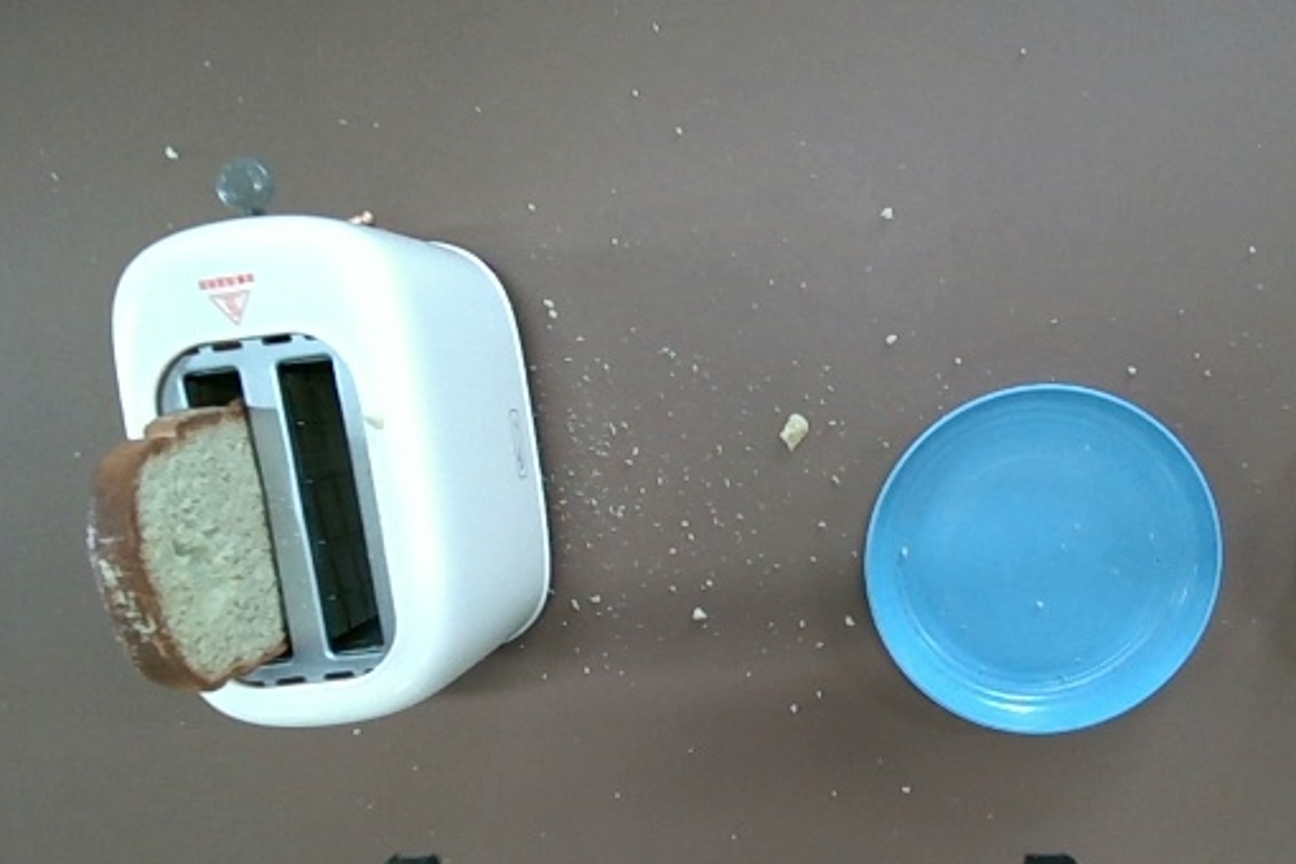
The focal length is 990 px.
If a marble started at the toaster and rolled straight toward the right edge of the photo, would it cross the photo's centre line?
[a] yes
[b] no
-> a
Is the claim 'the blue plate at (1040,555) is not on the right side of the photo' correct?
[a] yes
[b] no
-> b
